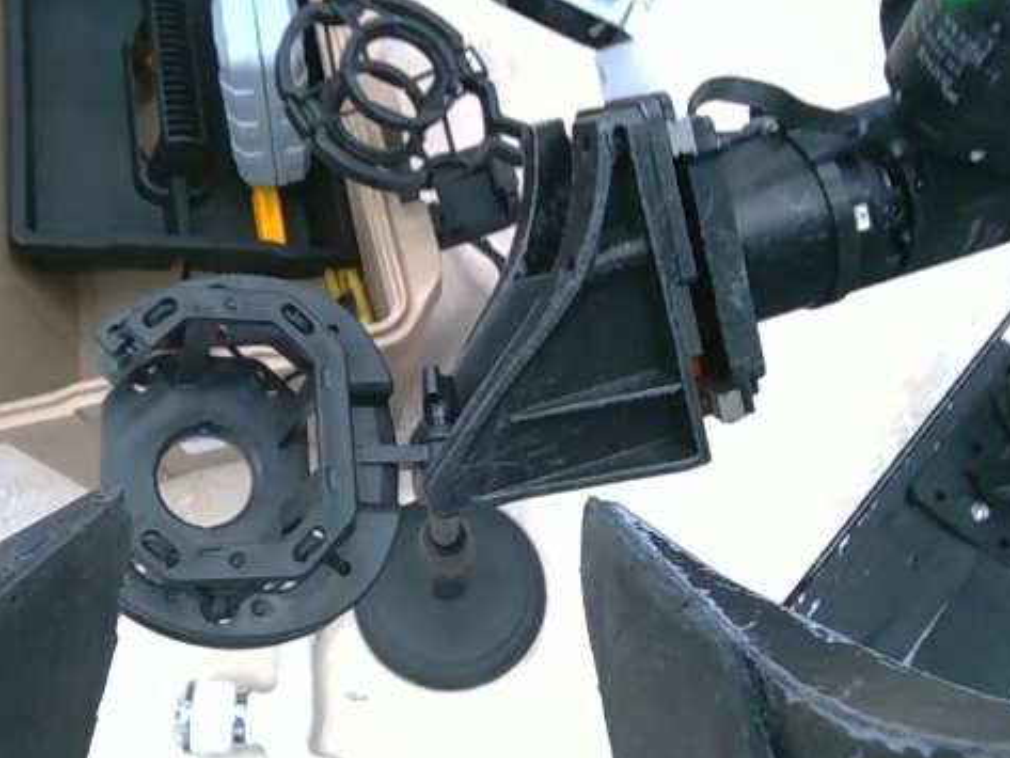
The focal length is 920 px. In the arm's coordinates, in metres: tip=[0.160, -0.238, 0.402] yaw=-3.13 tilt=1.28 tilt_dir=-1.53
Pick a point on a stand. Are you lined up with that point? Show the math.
Stand: pixel (449, 611)
Where the gripper would land if lowered straight down: (445, 713)
Error right in the picture ≈ 0.004 m
Error up in the picture ≈ 0.054 m
Picture right, in the arm's axes = (cos(yaw), sin(yaw)) = (cos(-3.13), sin(-3.13)) = (-1.000, -0.012)
Picture up, in the arm's axes = (-sin(yaw), cos(yaw)) = (0.012, -1.000)
Move = error right × picture right + error up × picture up = 0.004 × (-1.000, -0.012) + 0.054 × (0.012, -1.000) = (-0.003, -0.054) m
New position = tip + move = (0.160, -0.238) + (-0.003, -0.054) = (0.157, -0.292) m
Distance to move = √((-0.003)² + (-0.054)²) = 0.054 m
Lined up (within 0.02 m)? 0.054 ≥ 0.02, so no
